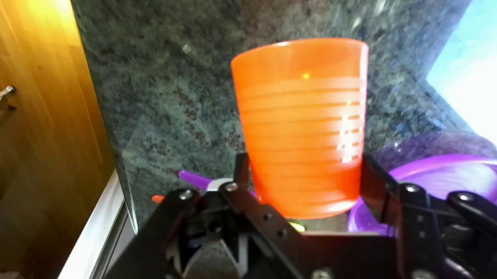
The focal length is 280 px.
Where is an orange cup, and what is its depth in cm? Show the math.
Position in the image: (299, 78)
Edges: (299, 40), (299, 218)
Span in the image = 218 - 40 = 178 px
Physical span ≈ 8.6 cm
Distance = focal length × physical span / span in the image = 280 × 8.6 / 178 = 13.5 cm
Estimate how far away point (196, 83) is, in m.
0.23
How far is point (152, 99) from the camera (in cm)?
24.3
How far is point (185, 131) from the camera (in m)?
0.27
